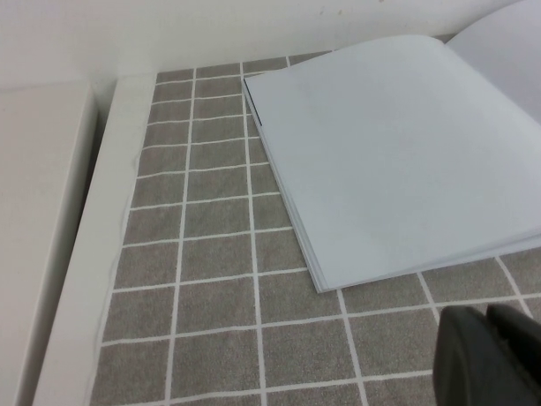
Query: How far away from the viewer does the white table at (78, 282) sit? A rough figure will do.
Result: 345 mm
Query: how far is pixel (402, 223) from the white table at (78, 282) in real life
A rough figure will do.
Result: 215 mm
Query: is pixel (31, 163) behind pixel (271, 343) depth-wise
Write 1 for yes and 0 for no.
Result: 1
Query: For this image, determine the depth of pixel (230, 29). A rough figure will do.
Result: 547 mm
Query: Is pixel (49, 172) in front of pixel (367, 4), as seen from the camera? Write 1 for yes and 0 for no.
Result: 1
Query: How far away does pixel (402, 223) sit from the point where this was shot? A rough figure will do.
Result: 353 mm
